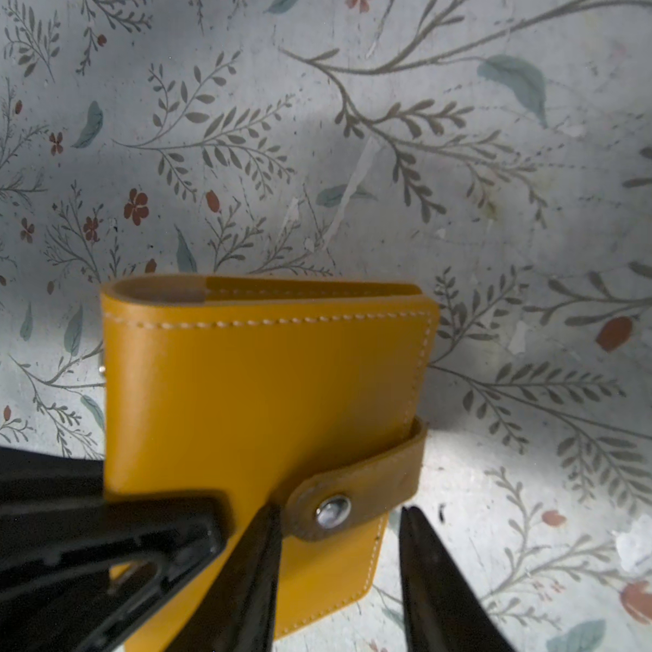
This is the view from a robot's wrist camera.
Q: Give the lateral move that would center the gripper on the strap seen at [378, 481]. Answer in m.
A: 0.011 m to the right
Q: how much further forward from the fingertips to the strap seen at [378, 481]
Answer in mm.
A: 7 mm
